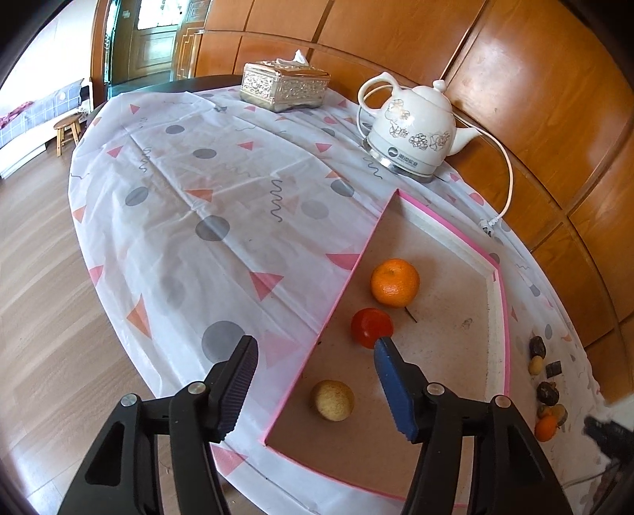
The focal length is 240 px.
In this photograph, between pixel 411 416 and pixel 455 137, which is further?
pixel 455 137

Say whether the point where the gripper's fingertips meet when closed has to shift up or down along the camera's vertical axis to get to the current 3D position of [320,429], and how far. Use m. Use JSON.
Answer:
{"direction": "down", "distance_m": 0.061}

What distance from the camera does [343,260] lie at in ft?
0.722

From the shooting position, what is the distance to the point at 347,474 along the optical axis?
0.116 metres

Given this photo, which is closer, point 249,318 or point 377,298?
point 249,318

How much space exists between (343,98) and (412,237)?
477mm

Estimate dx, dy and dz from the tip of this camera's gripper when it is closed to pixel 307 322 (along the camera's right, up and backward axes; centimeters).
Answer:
(-0.5, 0.2, -4.3)

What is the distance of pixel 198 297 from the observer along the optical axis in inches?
6.24

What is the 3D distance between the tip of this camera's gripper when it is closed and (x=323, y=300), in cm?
6.0

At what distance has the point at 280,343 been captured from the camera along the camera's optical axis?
0.520 feet

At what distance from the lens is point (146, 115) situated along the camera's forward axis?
0.286 m

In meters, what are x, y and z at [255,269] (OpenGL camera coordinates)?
(-0.046, 0.005, -0.185)

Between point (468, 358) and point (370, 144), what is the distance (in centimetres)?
37.8

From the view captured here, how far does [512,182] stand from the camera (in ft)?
0.980

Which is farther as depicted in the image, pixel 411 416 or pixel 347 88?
pixel 347 88

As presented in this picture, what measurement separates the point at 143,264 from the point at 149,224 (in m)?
0.040

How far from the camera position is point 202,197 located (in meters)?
0.212

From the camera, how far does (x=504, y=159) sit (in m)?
0.347

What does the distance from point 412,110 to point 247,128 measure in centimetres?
27.0

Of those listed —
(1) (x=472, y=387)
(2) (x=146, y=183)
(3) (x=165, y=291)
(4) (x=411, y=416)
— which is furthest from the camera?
(2) (x=146, y=183)

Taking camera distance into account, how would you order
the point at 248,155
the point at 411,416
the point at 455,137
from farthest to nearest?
the point at 455,137
the point at 248,155
the point at 411,416

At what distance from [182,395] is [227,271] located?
0.121 meters

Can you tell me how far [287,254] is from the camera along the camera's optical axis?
0.204 meters

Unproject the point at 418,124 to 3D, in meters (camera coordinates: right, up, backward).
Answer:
(0.167, 0.244, -0.312)

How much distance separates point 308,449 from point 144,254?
0.188m

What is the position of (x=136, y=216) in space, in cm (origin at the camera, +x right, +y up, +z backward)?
(-16.6, 5.6, -17.8)

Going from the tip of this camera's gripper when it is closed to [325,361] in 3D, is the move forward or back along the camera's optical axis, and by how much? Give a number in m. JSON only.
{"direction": "forward", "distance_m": 0.028}
